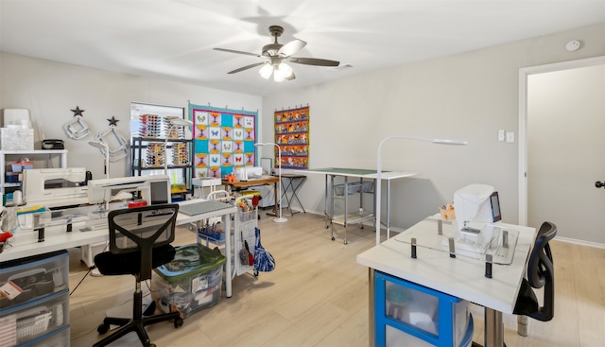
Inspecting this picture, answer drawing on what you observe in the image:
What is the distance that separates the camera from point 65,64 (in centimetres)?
367

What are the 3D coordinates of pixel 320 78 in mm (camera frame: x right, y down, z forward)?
(297, -1537, 4523)

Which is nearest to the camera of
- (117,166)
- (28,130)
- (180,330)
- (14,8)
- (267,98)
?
(180,330)

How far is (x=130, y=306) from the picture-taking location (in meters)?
2.15

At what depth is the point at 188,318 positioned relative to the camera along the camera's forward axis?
6.62ft

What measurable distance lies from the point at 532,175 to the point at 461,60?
181 cm

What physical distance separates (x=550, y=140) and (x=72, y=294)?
5412 mm

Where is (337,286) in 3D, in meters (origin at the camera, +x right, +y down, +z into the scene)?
(0.30, 1.00, 2.48)

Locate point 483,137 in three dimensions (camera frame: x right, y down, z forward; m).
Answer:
(2.14, -0.42, 3.31)

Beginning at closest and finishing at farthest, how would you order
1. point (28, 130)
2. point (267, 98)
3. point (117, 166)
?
1. point (28, 130)
2. point (117, 166)
3. point (267, 98)

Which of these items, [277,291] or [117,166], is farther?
[117,166]

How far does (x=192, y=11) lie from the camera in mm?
2369

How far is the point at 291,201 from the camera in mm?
5551

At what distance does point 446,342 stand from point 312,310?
1226mm

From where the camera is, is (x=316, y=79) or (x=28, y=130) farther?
(x=316, y=79)

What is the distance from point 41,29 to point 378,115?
397 centimetres

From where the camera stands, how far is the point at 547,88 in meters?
3.59

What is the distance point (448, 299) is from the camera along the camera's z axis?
1.07 metres

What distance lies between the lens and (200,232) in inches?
102

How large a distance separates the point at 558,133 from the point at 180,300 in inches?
180

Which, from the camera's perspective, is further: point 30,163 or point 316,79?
point 316,79

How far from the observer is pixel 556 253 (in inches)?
122

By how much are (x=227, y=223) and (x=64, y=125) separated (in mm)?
3073
